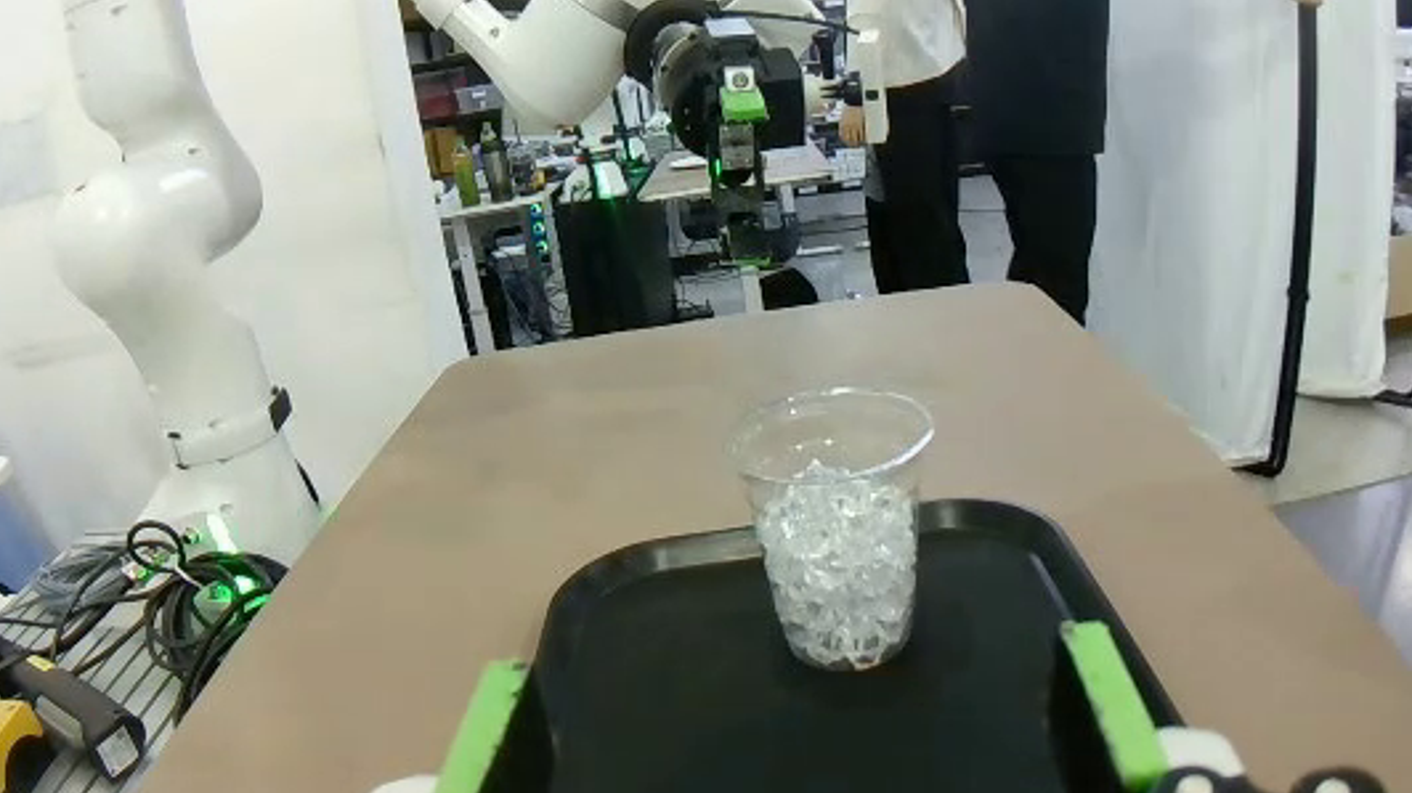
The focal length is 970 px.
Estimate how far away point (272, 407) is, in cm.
80.2
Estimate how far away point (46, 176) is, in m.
1.740
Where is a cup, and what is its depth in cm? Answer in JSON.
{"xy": [837, 526], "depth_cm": 37.2}
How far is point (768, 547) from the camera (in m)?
0.392
